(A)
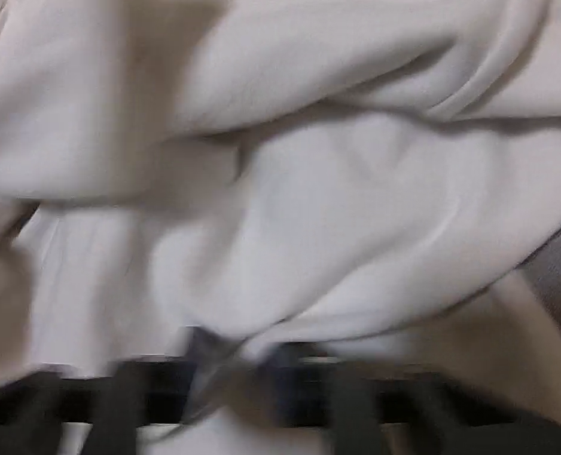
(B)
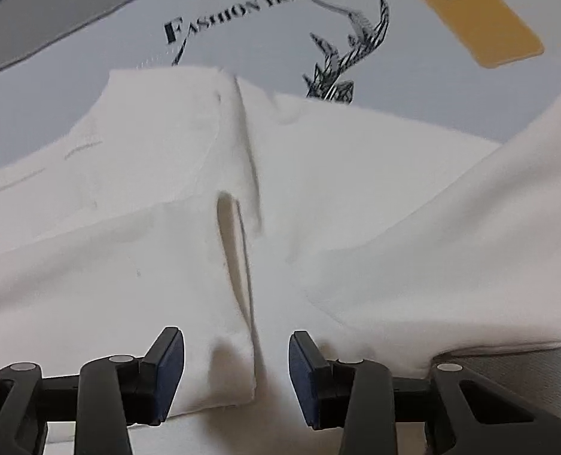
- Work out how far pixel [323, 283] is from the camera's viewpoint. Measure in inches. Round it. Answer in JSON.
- {"result_in": 9}
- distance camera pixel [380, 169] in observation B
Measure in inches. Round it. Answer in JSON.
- {"result_in": 9}
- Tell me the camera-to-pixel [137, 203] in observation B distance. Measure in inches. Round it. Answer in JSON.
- {"result_in": 10}
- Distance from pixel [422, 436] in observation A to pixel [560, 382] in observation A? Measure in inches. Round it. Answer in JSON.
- {"result_in": 4}
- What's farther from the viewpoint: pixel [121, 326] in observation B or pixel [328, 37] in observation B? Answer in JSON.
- {"result": "pixel [328, 37] in observation B"}
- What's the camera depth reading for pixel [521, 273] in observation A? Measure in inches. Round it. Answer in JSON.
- {"result_in": 6}
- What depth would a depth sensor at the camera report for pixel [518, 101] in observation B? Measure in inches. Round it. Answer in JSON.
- {"result_in": 10}
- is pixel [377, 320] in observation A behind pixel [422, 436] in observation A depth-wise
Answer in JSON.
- {"result": true}
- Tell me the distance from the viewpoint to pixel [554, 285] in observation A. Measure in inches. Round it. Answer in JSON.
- {"result_in": 6}
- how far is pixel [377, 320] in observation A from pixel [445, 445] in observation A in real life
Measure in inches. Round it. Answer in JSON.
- {"result_in": 3}
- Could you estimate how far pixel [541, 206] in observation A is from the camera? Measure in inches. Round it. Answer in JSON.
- {"result_in": 5}
